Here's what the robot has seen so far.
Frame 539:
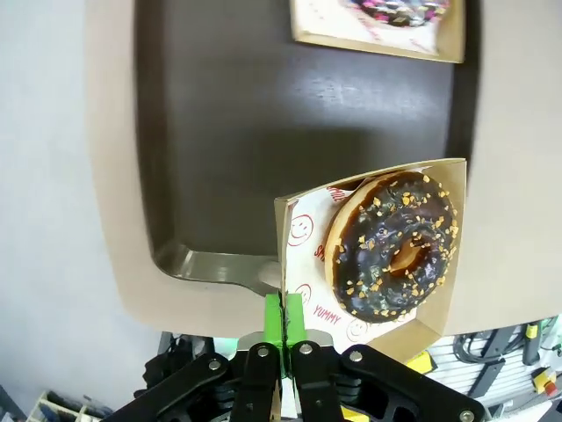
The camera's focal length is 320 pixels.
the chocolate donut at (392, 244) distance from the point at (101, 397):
262.2 centimeters
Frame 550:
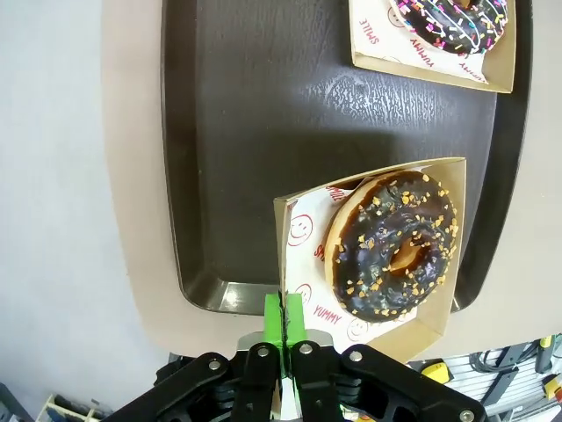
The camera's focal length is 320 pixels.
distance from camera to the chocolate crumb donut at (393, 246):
14.8 centimeters
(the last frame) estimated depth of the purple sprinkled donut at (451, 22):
15.8 centimeters
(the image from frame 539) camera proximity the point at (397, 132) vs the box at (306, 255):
The box at (306, 255)
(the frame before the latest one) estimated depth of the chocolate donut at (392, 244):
14.6 centimeters
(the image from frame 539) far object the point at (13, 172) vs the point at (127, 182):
The point at (13, 172)
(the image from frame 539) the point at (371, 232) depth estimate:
14.3 centimeters
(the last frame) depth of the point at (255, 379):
8.5 centimeters
